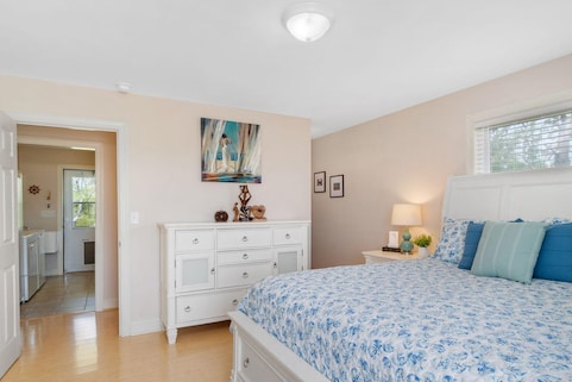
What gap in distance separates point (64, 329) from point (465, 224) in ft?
13.1

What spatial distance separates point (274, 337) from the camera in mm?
2001

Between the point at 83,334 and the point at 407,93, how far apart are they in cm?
396

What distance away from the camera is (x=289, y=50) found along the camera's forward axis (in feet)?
8.77

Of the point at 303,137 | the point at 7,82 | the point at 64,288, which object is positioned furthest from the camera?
the point at 64,288

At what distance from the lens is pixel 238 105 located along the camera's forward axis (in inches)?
161

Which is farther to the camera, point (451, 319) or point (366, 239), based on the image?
point (366, 239)

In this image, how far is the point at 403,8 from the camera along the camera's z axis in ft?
6.79

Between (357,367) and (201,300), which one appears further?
(201,300)

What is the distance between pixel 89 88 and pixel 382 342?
3.49m

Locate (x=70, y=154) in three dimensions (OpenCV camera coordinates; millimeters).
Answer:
(-3935, -672, 7010)

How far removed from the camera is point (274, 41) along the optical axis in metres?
2.52

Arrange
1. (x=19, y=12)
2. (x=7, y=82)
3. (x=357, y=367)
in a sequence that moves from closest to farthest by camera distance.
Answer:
(x=357, y=367)
(x=19, y=12)
(x=7, y=82)

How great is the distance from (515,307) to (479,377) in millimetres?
730

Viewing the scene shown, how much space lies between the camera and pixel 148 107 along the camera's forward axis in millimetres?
3787

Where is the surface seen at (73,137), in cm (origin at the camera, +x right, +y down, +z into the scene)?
(-250, -63, 451)

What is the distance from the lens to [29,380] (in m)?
2.69

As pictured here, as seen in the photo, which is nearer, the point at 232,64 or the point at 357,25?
the point at 357,25

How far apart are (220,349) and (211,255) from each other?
2.79 feet

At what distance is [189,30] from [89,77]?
1.41 meters

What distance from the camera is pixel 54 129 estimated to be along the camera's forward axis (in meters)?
4.44

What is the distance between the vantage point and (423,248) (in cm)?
354

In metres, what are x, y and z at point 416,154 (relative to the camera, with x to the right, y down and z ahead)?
(1.47, -0.41, 3.94)
